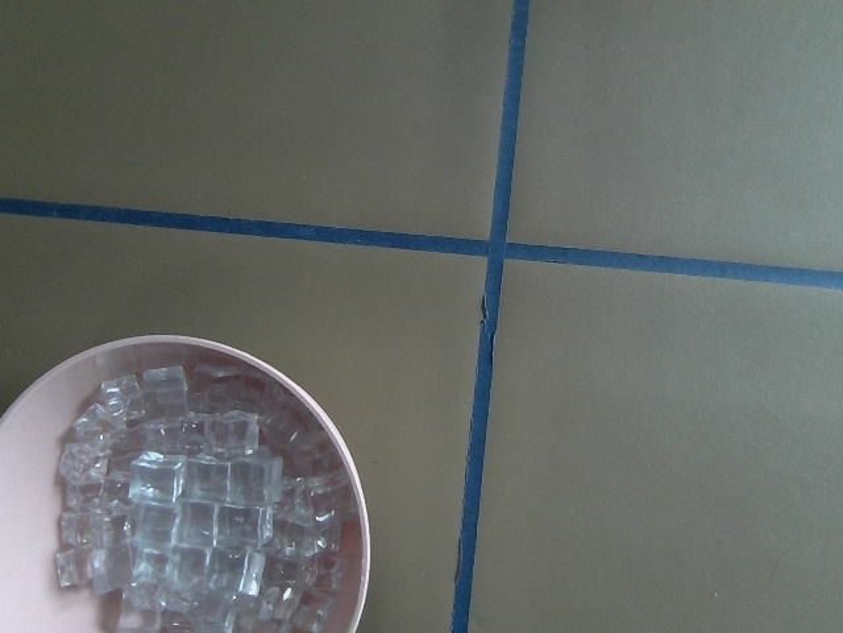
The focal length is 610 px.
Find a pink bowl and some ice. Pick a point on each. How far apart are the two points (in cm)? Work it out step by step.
Pink bowl: pixel (36, 421), depth ≈ 31.5 cm
Ice: pixel (156, 474), depth ≈ 32.9 cm
Gap in the image plane ≈ 6.4 cm
Depth gap = 32.9 - 31.5 = 1.4 cm
Total distance = √(gap in the image plane² + depth gap²) = √(6.4² + 1.4²) = 6.6 cm
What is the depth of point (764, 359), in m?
0.371
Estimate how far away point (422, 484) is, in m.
0.380
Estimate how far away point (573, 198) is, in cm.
38.0
